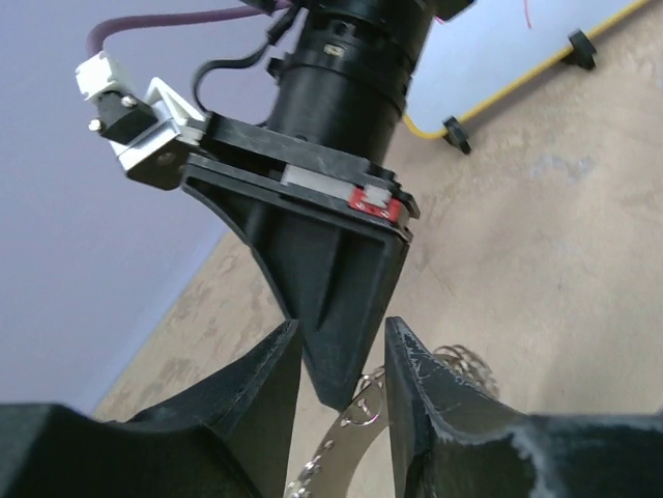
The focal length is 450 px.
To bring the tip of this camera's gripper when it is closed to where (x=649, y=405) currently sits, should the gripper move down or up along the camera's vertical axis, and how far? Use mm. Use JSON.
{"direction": "down", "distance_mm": 65}

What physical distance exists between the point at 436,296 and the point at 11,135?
497 millimetres

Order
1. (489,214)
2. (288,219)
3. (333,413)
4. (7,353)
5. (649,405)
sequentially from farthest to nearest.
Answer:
(7,353) → (489,214) → (333,413) → (649,405) → (288,219)

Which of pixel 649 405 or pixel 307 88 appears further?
pixel 649 405

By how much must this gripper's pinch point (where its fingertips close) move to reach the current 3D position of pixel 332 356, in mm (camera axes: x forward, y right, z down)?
(45, -4, 20)

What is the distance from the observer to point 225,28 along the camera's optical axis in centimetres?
66.4

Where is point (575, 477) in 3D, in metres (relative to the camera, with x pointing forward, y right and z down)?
(0.029, 0.017, 0.016)

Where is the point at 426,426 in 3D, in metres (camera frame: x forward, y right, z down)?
(0.071, 0.015, 0.029)

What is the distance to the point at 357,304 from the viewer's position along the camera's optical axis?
18.9cm

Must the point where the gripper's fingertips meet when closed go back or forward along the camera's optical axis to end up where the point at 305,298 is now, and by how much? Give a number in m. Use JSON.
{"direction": "forward", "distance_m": 0.049}

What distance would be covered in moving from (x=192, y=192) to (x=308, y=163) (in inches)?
2.28

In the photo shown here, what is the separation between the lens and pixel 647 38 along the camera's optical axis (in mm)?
415

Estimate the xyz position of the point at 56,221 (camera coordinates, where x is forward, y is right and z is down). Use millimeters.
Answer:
(561, -330, -33)

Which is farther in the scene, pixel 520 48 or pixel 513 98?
pixel 513 98

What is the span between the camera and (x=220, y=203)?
19.7cm

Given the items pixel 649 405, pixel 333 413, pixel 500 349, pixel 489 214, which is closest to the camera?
pixel 649 405

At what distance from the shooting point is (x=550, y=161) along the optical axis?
395 millimetres

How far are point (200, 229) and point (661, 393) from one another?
1.951 feet

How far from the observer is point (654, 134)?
1.141ft

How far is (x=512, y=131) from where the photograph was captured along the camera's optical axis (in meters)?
0.448

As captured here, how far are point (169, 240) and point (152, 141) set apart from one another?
45.5cm

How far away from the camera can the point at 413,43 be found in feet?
0.637

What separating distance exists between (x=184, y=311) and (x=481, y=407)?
22.29 inches

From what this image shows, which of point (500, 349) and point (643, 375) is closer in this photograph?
point (643, 375)

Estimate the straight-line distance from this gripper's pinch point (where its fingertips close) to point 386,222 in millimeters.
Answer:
45

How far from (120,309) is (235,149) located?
51.1 cm

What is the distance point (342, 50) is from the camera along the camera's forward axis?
18.3 cm
